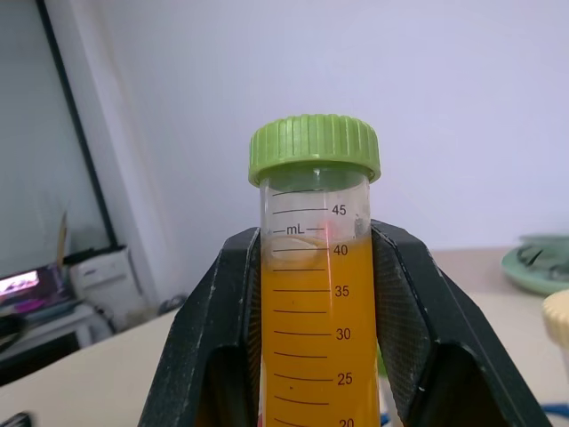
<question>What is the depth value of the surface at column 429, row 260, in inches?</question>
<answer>2.9 in.</answer>
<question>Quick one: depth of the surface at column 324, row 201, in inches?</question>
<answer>3.1 in.</answer>
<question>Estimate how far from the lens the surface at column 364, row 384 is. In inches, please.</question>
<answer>3.2 in.</answer>
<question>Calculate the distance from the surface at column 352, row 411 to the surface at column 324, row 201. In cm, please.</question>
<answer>4.8 cm.</answer>
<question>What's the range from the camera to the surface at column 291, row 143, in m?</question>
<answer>0.078 m.</answer>
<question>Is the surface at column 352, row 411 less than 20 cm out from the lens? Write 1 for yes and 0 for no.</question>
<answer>1</answer>
